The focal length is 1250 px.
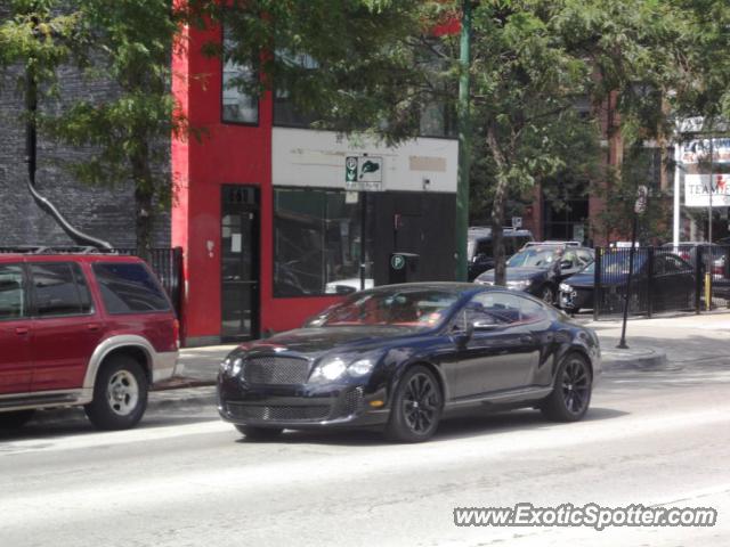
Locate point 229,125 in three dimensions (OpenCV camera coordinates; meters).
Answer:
(-2.46, -2.68, 22.75)

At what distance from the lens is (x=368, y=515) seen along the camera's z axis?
8484 mm

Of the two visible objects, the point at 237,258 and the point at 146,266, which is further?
the point at 237,258

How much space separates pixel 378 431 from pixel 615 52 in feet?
34.4

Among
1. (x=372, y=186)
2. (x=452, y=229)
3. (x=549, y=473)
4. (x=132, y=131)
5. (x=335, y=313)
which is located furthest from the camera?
(x=452, y=229)

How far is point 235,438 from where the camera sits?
12.7m

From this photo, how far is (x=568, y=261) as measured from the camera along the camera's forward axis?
112 feet

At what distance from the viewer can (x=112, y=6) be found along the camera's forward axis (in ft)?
49.6

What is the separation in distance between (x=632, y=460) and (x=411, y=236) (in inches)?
628

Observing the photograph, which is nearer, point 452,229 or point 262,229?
point 262,229

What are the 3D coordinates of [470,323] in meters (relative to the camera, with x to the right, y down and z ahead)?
(1.05, 0.49, 12.48)

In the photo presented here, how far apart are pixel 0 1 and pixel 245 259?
8.16m

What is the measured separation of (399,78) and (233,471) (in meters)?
11.5

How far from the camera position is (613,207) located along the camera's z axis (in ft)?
178

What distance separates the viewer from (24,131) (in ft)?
74.5

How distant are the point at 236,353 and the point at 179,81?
10.5m

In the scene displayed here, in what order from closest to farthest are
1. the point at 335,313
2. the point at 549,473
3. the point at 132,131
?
the point at 549,473
the point at 335,313
the point at 132,131

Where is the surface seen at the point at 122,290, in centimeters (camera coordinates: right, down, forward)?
(-269, 18, 1391)

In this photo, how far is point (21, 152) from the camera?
22.9 meters

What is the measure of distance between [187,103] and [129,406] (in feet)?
30.7

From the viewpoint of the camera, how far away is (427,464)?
10.6 m

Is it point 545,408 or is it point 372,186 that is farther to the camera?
point 372,186

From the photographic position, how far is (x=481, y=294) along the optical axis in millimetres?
12852
